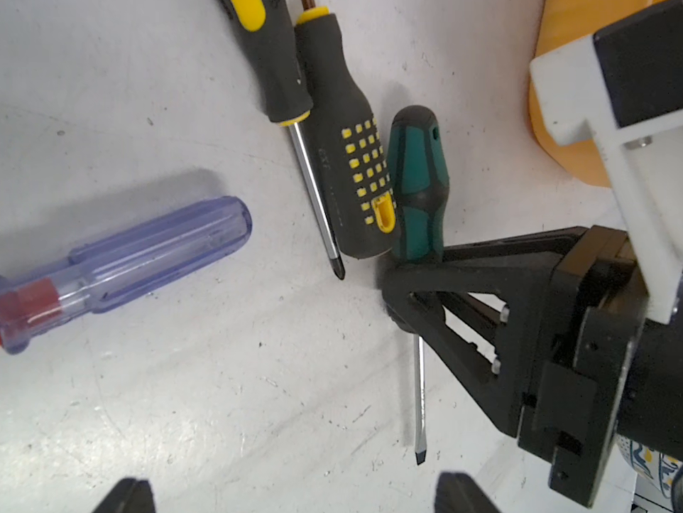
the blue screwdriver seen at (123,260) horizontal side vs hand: left
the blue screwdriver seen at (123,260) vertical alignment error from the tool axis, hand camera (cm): 1.5 up
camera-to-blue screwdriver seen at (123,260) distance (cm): 14.0
